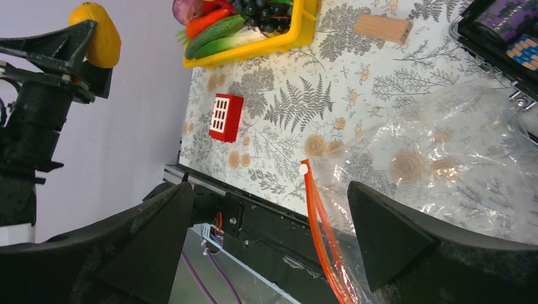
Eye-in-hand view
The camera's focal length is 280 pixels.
### Please report the left/right offset of the long cucumber located at <224, 26> from the gripper.
8.5 cm left

### Along the direction of approach, how far does the long cucumber located at <224, 26> lie ahead of the tips?
42.0 cm

### Looking at the gripper, is the yellow tray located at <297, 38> off to its left or its right?
right

### What is the distance that the fingertips are from the red block?
44.9 cm

### Compute the distance along the gripper's forward axis from the finger tips to the yellow tray.
34.1 cm

